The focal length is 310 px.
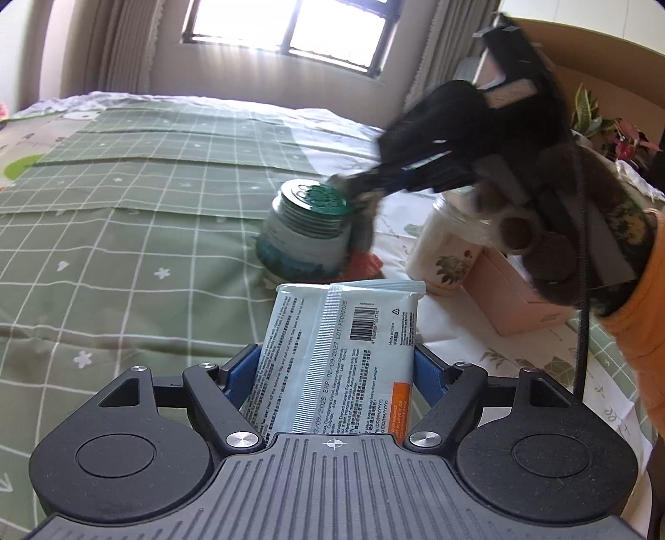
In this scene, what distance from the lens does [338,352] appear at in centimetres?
13.2

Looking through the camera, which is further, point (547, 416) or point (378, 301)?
point (378, 301)

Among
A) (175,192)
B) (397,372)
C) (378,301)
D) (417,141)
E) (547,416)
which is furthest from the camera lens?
(175,192)

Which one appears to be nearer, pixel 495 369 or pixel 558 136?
pixel 558 136

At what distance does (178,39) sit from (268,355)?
220.2cm

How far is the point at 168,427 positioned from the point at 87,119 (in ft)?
2.817

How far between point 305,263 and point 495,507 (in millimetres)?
236

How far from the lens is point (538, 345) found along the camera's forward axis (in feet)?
1.039

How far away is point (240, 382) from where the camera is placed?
10.8 centimetres

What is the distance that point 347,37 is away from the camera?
1.755 m

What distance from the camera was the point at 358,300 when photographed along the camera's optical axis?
152mm

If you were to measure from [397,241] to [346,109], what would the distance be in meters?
1.993

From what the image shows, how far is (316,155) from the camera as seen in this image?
652 mm

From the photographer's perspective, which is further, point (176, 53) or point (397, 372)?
point (176, 53)

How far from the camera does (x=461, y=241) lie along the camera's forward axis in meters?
0.311

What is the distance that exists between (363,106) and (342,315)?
229.8 cm

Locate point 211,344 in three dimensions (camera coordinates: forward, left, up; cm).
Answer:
(20.4, 8.6, -4.9)

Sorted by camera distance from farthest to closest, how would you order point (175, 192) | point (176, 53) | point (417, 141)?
point (176, 53) → point (175, 192) → point (417, 141)

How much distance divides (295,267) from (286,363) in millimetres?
142

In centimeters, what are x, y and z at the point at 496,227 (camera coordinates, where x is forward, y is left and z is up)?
(17.5, -10.2, 2.9)

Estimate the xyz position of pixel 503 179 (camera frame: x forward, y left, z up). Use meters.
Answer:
(0.165, -0.105, 0.058)

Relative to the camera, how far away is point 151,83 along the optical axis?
1488mm

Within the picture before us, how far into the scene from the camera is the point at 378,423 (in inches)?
4.22
